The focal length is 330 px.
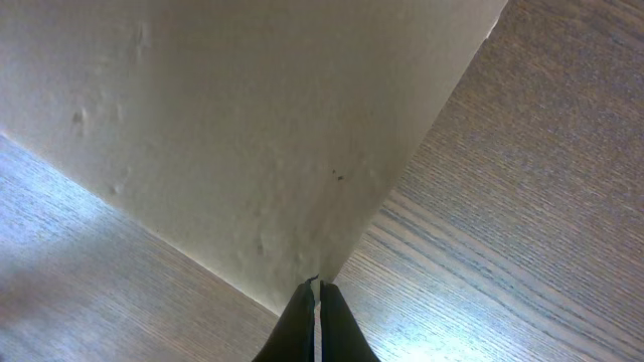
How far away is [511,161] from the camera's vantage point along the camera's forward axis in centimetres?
20.1

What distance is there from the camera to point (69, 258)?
27.3cm

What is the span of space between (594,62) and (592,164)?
2.31 inches

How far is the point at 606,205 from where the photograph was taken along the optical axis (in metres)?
0.195

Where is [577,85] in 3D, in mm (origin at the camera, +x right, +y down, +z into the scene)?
(150, -55, 188)

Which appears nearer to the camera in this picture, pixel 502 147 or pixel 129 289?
pixel 502 147

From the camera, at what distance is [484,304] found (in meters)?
0.218

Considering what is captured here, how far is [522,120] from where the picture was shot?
0.196m

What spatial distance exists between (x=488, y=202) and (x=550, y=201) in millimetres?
36

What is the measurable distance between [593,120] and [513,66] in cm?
5.5

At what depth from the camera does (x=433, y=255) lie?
0.718ft

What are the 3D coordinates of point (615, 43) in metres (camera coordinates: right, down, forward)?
(0.166, -0.076, 0.181)

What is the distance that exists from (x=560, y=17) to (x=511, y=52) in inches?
1.19

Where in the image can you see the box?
(253,121)

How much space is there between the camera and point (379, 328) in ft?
0.767

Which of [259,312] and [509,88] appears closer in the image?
[509,88]

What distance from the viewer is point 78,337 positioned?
28.5 cm

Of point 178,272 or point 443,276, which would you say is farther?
point 178,272
